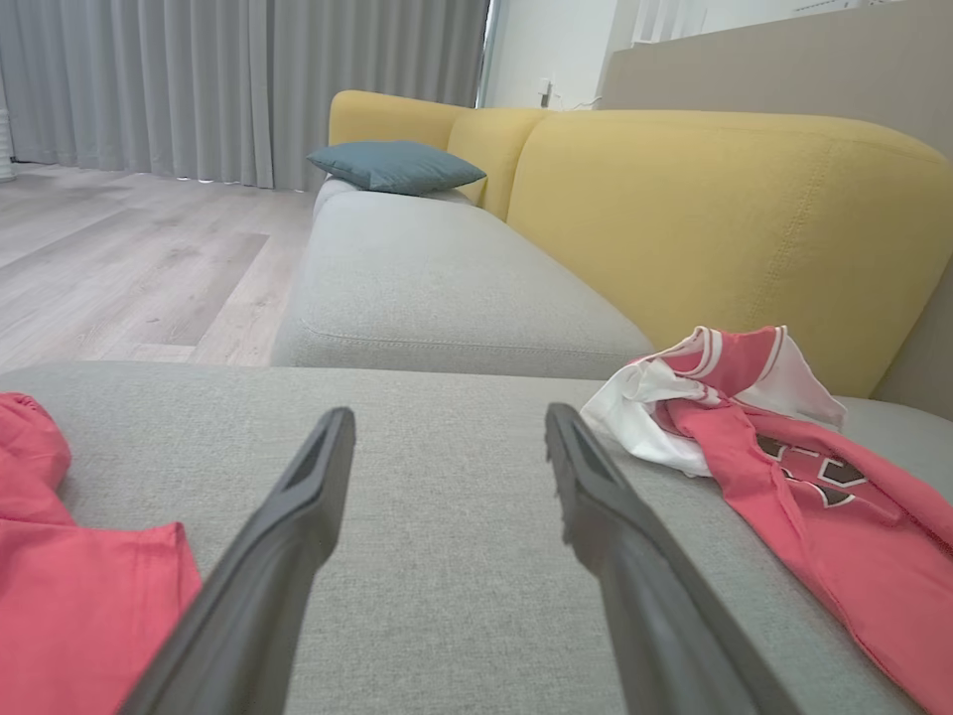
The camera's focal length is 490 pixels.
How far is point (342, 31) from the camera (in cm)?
306.3
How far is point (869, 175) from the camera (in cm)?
55.9
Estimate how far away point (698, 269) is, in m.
0.711
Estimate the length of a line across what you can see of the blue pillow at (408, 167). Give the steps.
Real size ≈ 65.1 cm
Endpoints: (307, 156), (484, 176)
Apparent size = sqrt((484 - 307)^2 + (176 - 156)^2) = 178 px
